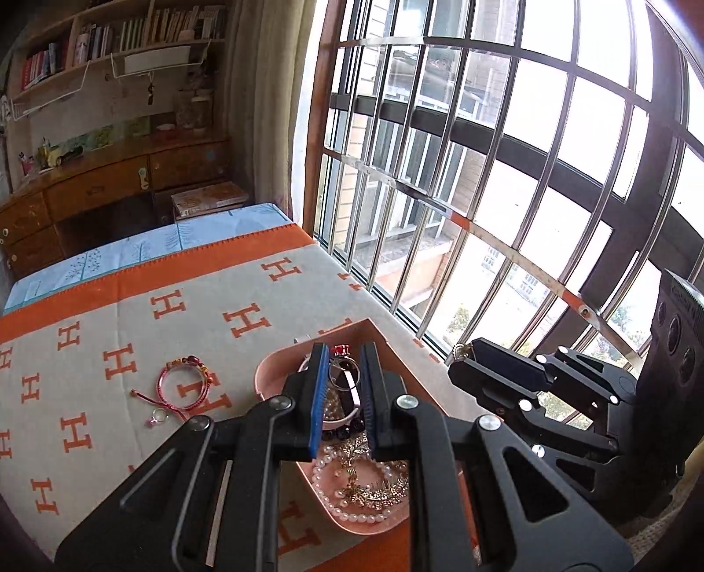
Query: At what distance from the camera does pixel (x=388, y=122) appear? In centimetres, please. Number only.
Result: 75.1
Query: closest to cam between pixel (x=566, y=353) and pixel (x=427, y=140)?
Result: pixel (x=566, y=353)
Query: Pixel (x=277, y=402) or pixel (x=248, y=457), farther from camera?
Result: pixel (x=277, y=402)
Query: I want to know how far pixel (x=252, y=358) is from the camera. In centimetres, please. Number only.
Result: 28.7
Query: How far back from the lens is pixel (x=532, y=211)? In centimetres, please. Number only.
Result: 45.3
